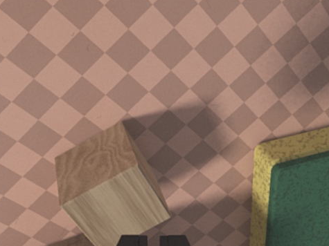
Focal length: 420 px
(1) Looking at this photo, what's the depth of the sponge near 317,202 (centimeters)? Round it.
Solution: Close to 21 centimeters.
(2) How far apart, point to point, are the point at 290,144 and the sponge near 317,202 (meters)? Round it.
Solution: 0.03 meters or so.
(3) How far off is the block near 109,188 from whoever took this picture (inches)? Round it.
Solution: Depth: 6 inches.
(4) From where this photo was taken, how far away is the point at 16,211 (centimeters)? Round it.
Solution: 20 centimeters.
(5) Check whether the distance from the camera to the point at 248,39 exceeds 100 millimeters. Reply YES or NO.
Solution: YES
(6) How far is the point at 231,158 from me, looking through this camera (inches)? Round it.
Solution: The depth is 8 inches.
